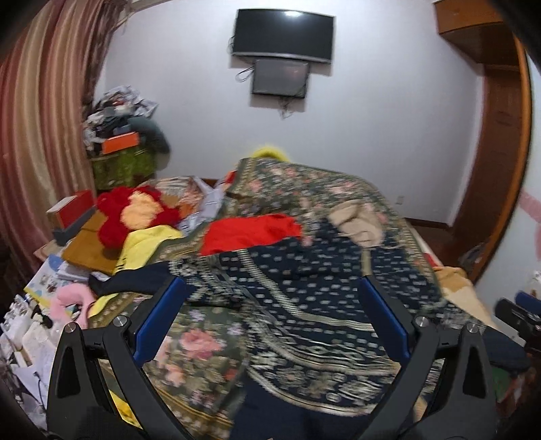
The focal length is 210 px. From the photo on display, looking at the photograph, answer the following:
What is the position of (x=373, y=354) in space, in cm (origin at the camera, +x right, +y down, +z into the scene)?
(15.1, 20.1, 23.0)

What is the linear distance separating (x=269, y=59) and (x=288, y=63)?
14.3 centimetres

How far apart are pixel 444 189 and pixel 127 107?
302.8cm

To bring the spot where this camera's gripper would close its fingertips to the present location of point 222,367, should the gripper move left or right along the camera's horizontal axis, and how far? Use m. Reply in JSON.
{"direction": "left", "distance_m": 0.076}

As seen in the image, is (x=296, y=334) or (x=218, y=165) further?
(x=218, y=165)

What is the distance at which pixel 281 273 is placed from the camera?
410 mm

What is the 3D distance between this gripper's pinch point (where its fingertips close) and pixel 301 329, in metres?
0.25

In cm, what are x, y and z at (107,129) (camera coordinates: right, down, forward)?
(-121.7, -66.1, 107.5)

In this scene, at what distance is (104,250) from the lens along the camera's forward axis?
498 mm

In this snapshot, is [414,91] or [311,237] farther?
[414,91]

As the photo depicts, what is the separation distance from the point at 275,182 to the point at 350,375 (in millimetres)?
678

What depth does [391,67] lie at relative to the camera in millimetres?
1141

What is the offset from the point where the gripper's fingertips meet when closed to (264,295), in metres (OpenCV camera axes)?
(-0.013, 0.114, 0.251)

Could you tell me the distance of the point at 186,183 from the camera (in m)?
1.06

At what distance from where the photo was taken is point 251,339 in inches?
12.04

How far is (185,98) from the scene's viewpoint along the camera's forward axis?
1.38m

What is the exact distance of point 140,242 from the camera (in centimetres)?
46.6

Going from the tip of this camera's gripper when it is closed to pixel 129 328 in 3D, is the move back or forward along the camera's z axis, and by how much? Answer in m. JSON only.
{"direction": "back", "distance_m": 0.070}

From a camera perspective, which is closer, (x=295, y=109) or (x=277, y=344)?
(x=277, y=344)

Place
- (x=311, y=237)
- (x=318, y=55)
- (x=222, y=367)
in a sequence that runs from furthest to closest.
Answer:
(x=318, y=55), (x=311, y=237), (x=222, y=367)

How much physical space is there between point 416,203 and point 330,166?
102.6 centimetres

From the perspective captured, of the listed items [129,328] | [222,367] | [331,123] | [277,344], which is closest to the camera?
[129,328]

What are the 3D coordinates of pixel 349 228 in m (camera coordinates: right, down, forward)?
(0.217, 0.028, 0.549)

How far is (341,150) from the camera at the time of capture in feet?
5.07

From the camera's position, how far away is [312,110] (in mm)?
1404

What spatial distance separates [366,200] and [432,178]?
59.22 inches

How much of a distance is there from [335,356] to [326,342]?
35 mm
